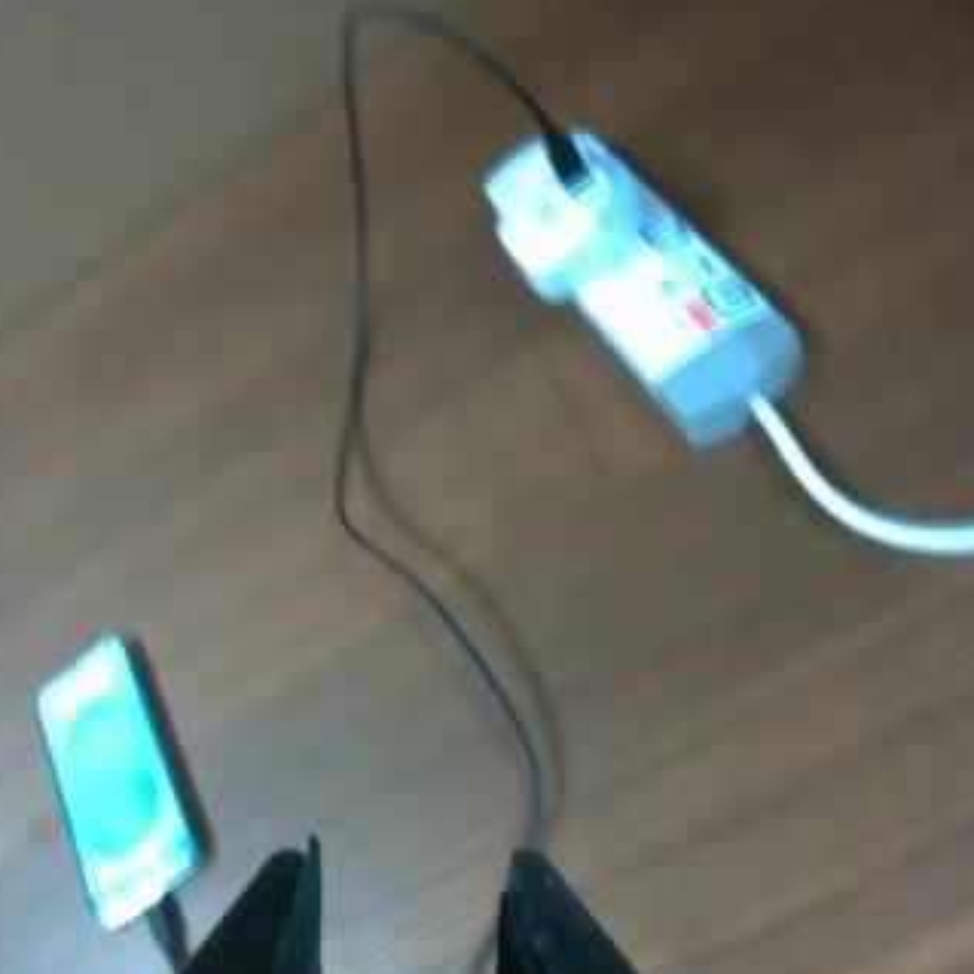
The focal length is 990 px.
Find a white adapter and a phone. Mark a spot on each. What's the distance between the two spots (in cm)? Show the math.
White adapter: at (606, 248), depth ≈ 48.5 cm
Phone: at (129, 825), depth ≈ 51.6 cm
Gap across the image ≈ 37.9 cm
Depth gap = 51.6 − 48.5 = 3.1 cm
Straight-line distance = √(gap across the image² + depth gap²) = √(37.9² + 3.1²) = 38.0 cm
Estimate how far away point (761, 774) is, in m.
0.397
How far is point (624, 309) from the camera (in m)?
0.483
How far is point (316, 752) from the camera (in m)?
0.490
